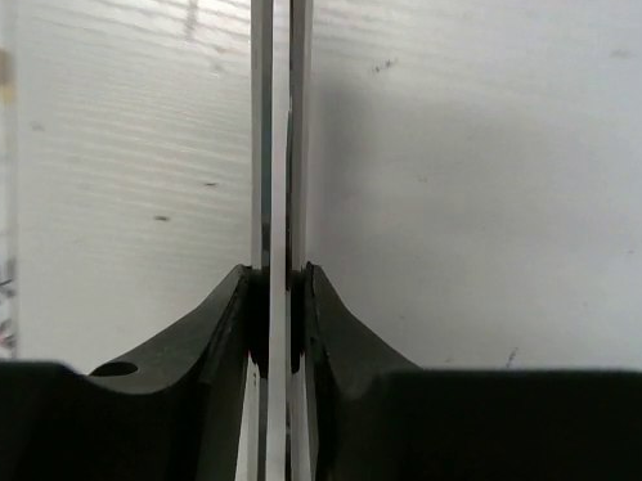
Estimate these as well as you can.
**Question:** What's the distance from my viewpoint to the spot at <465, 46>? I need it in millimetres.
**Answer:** 161 millimetres.

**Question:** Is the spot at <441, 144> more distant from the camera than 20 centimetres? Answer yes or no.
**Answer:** No.

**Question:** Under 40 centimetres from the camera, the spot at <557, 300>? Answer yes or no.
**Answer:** Yes.

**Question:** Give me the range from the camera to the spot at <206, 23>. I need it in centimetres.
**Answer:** 15.6 centimetres.

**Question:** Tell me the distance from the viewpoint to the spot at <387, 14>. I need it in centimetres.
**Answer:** 15.7 centimetres.

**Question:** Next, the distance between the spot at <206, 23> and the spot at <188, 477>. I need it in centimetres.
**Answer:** 13.6 centimetres.

